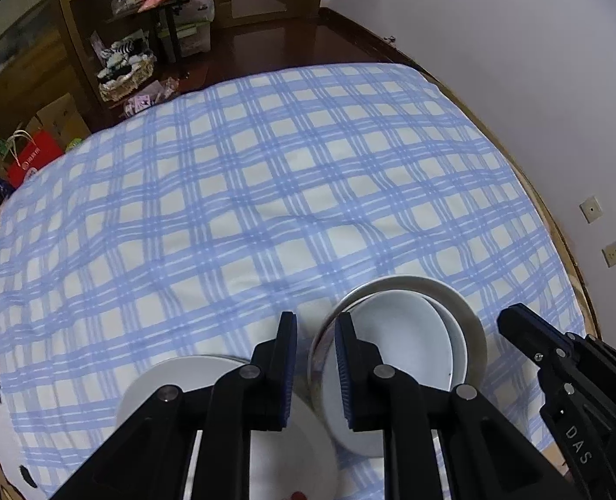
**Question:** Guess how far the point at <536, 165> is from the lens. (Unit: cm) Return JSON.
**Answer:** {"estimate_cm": 76.2}

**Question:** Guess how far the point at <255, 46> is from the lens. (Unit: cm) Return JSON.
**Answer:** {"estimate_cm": 122.1}

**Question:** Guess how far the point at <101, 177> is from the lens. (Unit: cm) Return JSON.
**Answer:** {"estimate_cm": 27.0}

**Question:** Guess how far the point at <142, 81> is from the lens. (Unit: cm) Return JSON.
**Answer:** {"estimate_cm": 84.6}

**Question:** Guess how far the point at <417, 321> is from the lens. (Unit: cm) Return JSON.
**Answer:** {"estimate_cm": 18.2}

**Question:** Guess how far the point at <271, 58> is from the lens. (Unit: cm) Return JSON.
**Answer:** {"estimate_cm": 116.8}

